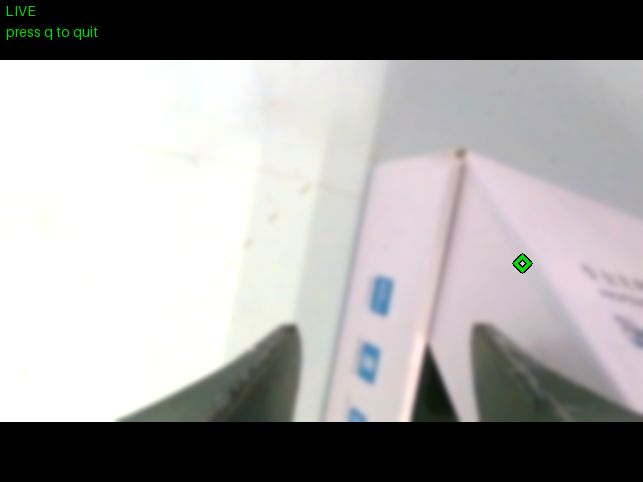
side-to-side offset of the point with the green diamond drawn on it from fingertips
Right 4.5 cm.

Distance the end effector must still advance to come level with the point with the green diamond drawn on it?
Around 2.6 cm.

